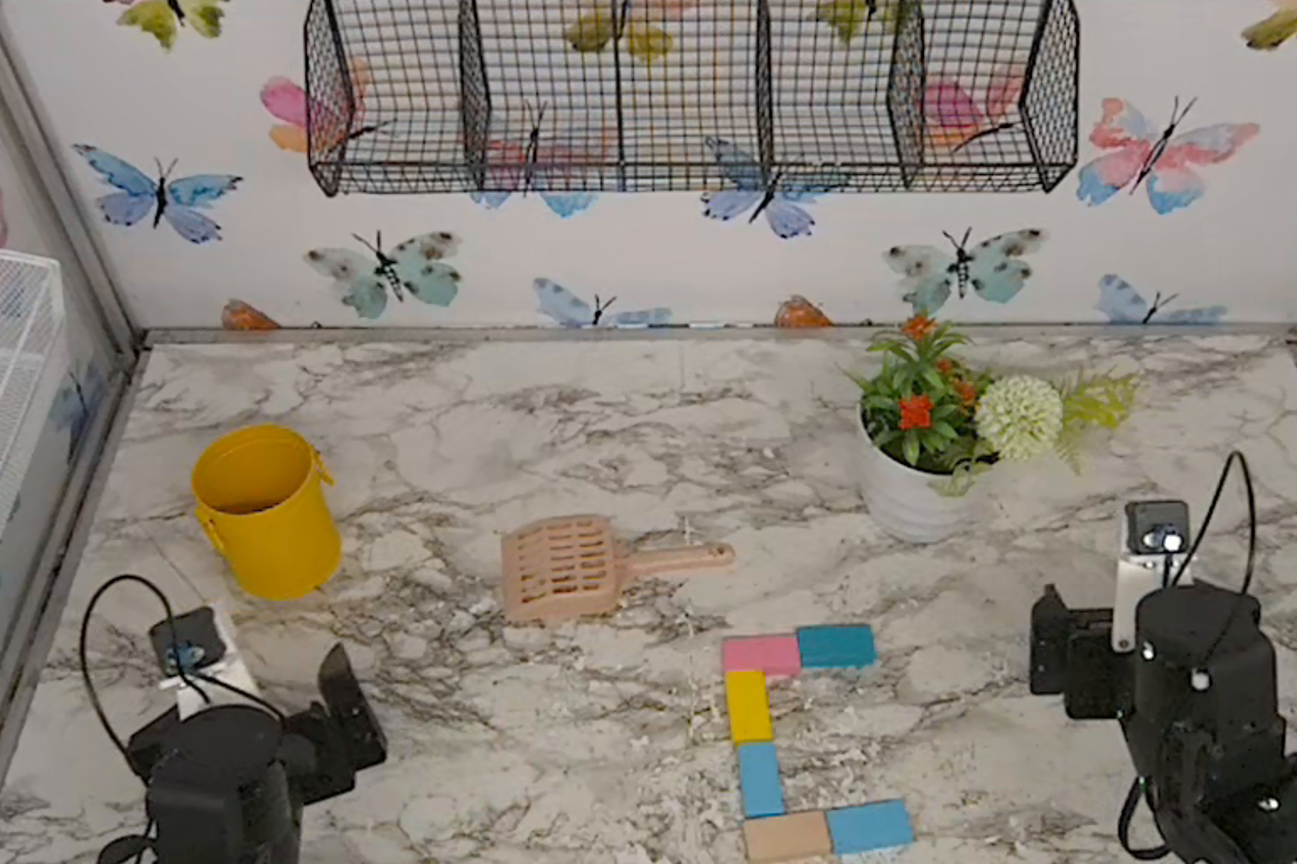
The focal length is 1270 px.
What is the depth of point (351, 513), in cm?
110.0
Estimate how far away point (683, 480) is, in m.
1.128
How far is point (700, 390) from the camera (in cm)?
119.5
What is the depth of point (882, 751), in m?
0.961
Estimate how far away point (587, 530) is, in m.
1.064
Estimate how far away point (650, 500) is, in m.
1.114
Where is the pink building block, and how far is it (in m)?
(771, 655), 1.006 m
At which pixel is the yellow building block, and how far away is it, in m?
(748, 711), 0.972 m
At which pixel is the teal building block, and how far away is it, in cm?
(820, 645), 101.0 cm
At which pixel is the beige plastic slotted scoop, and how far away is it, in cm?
(557, 569), 105.0 cm
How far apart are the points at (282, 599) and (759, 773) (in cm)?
41.6
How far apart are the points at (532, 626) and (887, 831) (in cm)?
32.1
